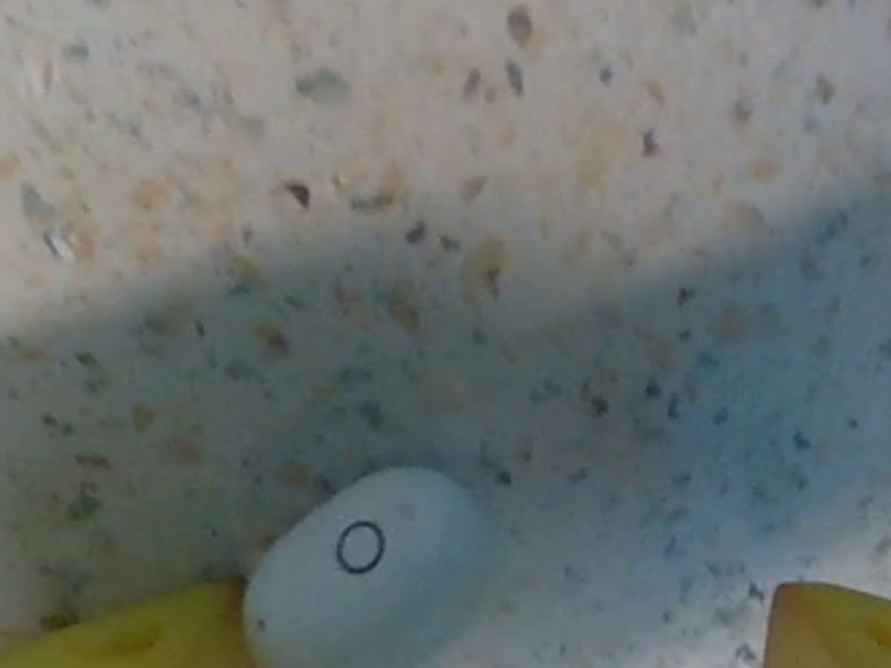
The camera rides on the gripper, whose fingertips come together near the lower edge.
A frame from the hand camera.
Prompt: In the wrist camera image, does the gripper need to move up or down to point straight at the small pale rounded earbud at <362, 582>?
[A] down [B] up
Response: B

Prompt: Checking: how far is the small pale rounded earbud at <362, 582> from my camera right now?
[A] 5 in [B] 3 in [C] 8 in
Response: B

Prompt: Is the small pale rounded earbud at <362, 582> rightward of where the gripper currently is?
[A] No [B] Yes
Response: A

